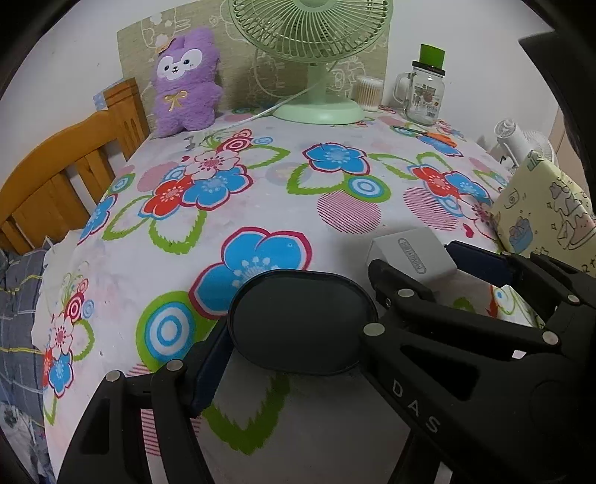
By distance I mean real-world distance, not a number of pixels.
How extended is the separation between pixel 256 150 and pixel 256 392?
0.844ft

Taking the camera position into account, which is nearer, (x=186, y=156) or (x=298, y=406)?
(x=298, y=406)

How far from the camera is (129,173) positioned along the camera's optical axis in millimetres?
249

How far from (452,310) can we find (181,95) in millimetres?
440

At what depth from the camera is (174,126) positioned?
1.027ft

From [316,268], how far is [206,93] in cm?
36.6

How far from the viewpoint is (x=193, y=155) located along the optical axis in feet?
0.854

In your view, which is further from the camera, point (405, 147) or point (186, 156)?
point (405, 147)

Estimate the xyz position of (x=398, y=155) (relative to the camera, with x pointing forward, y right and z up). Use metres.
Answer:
(0.259, 0.128, 0.137)

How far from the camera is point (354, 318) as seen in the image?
0.352 feet

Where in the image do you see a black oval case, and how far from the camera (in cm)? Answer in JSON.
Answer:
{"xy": [301, 322], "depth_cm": 10.8}

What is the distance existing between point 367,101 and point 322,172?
0.315m

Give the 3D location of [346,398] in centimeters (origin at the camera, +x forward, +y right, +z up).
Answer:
(10.0, 2.3, -7.1)

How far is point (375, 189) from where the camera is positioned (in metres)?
0.206

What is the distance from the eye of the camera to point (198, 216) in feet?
0.599

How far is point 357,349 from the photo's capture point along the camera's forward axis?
9.8 centimetres

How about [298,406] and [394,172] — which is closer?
[298,406]

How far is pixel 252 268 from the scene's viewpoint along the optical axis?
150 millimetres
